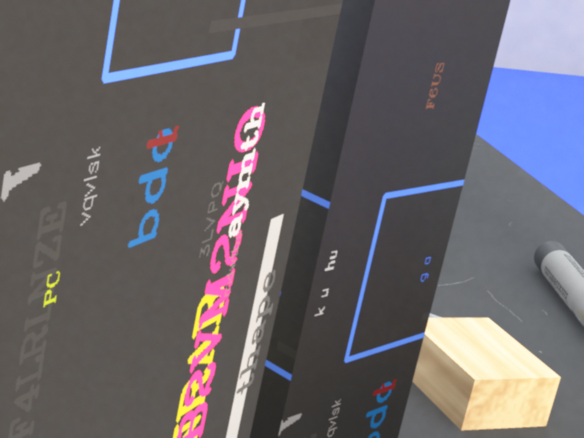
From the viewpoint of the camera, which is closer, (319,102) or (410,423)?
(319,102)

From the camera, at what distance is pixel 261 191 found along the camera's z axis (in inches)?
11.10

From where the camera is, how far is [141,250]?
0.240 m

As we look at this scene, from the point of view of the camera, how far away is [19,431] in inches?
8.73

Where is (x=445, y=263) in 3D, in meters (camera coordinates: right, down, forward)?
(0.080, 0.023, 0.650)

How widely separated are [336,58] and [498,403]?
195 millimetres

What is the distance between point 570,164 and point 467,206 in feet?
9.472

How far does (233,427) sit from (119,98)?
0.402ft

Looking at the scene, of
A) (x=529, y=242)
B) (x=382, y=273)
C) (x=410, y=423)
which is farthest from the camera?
(x=529, y=242)

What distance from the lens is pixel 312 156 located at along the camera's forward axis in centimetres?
34.3

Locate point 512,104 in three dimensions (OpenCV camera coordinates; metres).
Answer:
(0.746, -0.388, 4.196)

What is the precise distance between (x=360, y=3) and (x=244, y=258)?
0.270ft

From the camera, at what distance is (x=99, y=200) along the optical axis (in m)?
0.221

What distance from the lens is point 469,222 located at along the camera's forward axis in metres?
0.726

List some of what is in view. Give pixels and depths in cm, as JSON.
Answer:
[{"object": "block", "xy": [483, 376], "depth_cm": 47.2}]

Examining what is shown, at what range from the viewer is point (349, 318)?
369 mm

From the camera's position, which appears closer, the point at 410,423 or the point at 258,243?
the point at 258,243

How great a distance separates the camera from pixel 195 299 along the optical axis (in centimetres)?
26.9
